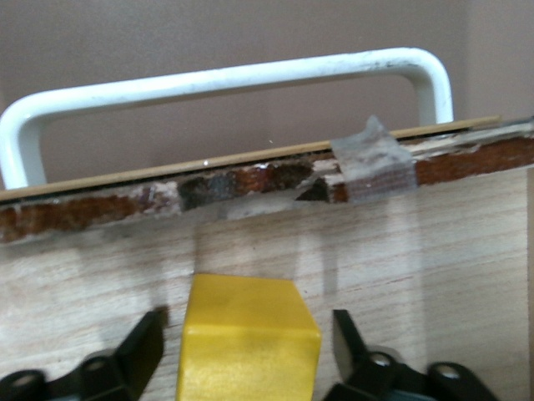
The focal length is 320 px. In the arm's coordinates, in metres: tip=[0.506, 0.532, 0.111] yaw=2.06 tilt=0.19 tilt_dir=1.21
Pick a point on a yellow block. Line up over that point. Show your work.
Yellow block: pixel (251, 336)
Spot straight below the gripper: (247, 319)
Error right in the picture ≈ -0.001 m
Error up in the picture ≈ 0.026 m (as if seen from straight overhead; perspective puts the point's pixel below the landing spot)
Picture right, in the arm's axes = (cos(yaw), sin(yaw)) = (cos(2.06), sin(2.06)) = (-0.470, 0.883)
Picture up, in the arm's axes = (-sin(yaw), cos(yaw)) = (-0.883, -0.470)
Move = error right · picture right + error up · picture up = -0.001 · (-0.470, 0.883) + 0.026 · (-0.883, -0.470) = (-0.022, -0.013) m
Target = tip + move = (0.506, 0.532) + (-0.022, -0.013) = (0.484, 0.519) m
Length of the move = √((-0.022)² + (-0.013)²) = 0.026 m
Lined up already (within 0.02 m)? 0.026 ≥ 0.02, so no
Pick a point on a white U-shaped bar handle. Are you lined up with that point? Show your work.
White U-shaped bar handle: pixel (22, 123)
Spot straight below the gripper: (247, 319)
Error right in the picture ≈ -0.073 m
Error up in the picture ≈ 0.099 m
Picture right, in the arm's axes = (cos(yaw), sin(yaw)) = (cos(2.06), sin(2.06)) = (-0.470, 0.883)
Picture up, in the arm's axes = (-sin(yaw), cos(yaw)) = (-0.883, -0.470)
Move = error right · picture right + error up · picture up = -0.073 · (-0.470, 0.883) + 0.099 · (-0.883, -0.470) = (-0.053, -0.111) m
Target = tip + move = (0.506, 0.532) + (-0.053, -0.111) = (0.453, 0.421) m
Length of the move = √((-0.053)² + (-0.111)²) = 0.123 m
Lined up (within 0.02 m)? 0.123 ≥ 0.02, so no
